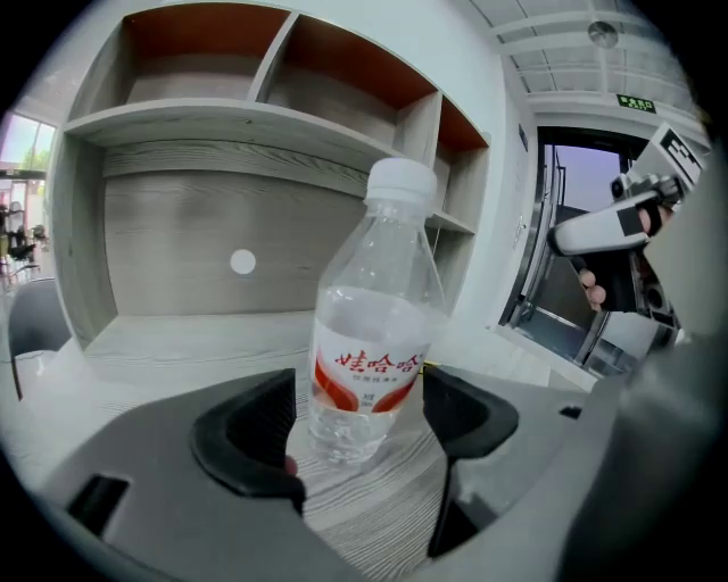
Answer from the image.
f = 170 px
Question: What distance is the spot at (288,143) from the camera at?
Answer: 8.8in.

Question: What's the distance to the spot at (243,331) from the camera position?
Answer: 10.4in.

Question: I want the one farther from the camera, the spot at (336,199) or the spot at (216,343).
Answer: The spot at (336,199).

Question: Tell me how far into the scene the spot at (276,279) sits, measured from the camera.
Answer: 13.5in.

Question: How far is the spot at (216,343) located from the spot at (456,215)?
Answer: 26.6in.

